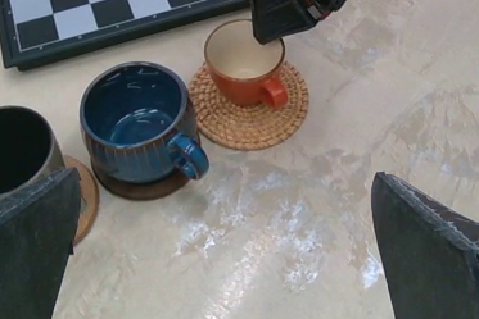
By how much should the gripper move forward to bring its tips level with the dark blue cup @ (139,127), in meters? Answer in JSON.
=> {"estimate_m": 0.180}
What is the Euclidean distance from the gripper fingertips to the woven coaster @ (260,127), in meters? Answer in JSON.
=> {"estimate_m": 0.278}
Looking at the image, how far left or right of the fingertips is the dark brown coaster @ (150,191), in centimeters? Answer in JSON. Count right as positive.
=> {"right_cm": -7.0}
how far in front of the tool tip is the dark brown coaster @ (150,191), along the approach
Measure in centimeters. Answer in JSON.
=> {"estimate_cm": 12.8}
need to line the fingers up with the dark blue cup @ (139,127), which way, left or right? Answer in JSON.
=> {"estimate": "left"}
